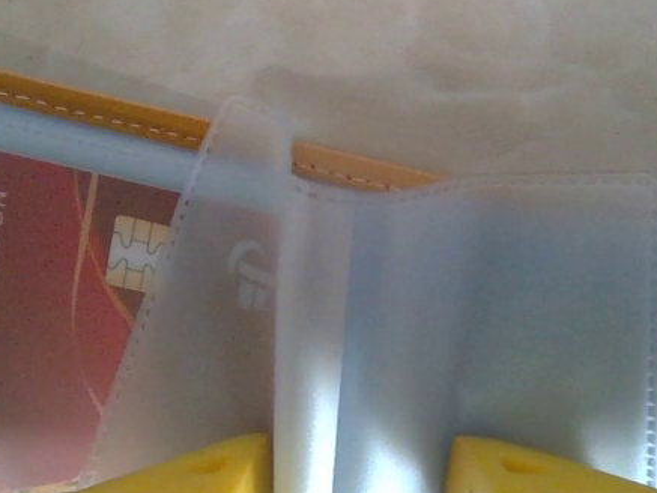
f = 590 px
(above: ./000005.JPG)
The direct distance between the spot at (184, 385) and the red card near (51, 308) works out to 2.4 cm.
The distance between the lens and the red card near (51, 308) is 9.5 cm.
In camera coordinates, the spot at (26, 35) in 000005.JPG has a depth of 10.1 cm.
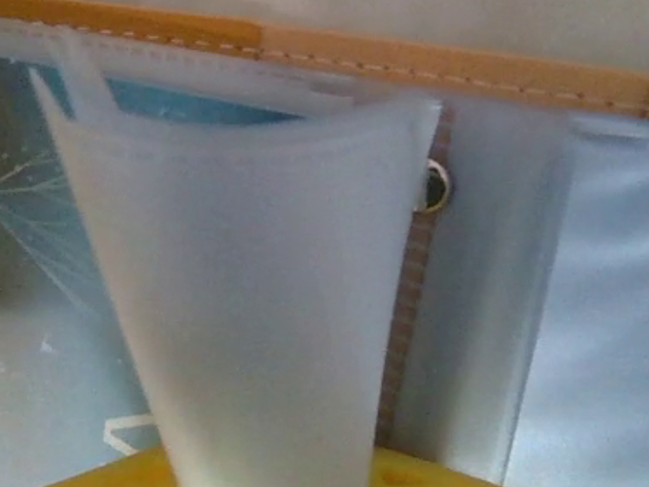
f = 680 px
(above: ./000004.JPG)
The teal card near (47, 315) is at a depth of 9.1 cm.
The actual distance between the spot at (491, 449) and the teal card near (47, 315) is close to 6.0 cm.
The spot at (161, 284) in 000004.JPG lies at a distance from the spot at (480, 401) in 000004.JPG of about 4.0 cm.
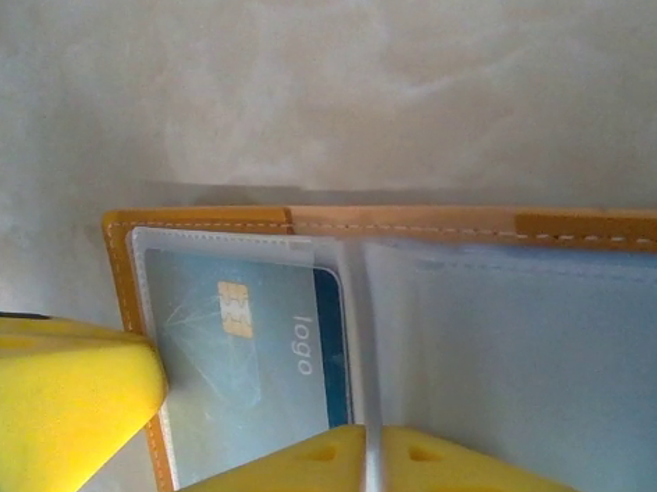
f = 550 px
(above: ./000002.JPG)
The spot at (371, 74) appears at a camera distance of 8.7 cm.
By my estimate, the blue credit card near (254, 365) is 11.4 cm from the camera.
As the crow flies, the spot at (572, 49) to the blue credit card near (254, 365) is 8.2 cm.
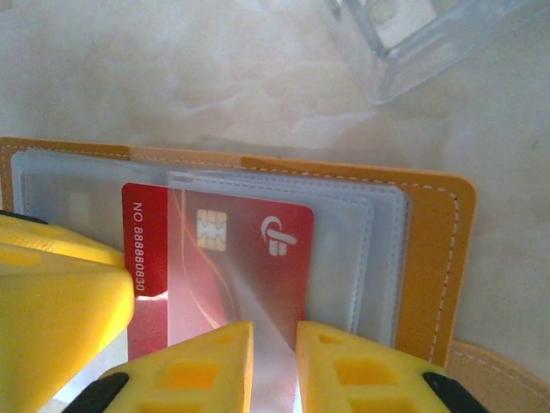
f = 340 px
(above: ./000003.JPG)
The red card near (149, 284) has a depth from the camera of 10.0 cm.
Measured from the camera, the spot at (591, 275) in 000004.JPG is 7.7 cm away.
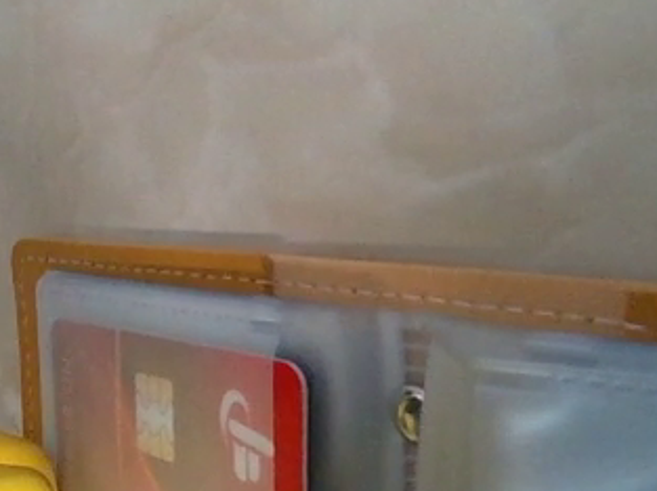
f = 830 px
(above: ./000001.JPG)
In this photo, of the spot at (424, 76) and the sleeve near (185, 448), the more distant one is the sleeve near (185, 448).
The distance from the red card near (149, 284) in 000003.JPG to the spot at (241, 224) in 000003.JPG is 3.6 cm.
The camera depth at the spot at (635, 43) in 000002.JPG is 6.2 cm.
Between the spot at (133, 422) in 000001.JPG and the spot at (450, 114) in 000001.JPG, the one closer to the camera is the spot at (450, 114) in 000001.JPG.
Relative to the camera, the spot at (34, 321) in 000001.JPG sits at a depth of 13.7 cm.
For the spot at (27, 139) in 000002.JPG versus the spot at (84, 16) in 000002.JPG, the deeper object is the spot at (27, 139) in 000002.JPG.
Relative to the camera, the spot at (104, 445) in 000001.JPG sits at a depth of 12.3 cm.
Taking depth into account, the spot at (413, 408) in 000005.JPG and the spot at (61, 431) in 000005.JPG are 5.7 cm apart.
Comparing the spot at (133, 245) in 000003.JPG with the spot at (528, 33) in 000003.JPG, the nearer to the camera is the spot at (528, 33) in 000003.JPG.
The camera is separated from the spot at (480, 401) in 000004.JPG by 8.2 cm.
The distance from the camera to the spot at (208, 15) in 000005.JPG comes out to 9.3 cm.
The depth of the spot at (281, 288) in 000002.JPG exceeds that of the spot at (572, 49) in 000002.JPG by 3.7 cm.
